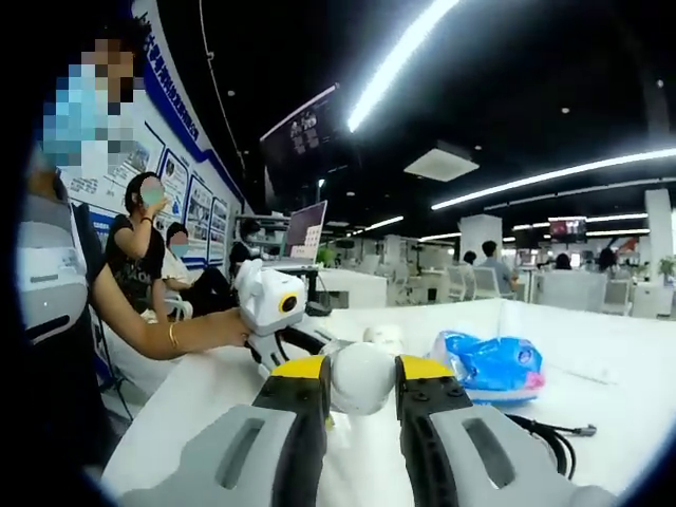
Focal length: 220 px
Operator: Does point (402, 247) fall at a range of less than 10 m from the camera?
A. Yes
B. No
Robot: A
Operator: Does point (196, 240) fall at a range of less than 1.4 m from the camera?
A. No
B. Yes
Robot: A
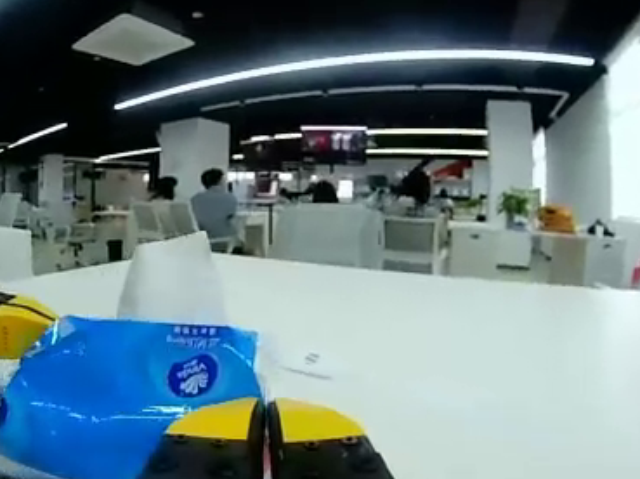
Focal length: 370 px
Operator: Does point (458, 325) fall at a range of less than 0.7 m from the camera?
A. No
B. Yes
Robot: B
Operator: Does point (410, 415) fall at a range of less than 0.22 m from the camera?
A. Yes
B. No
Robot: B
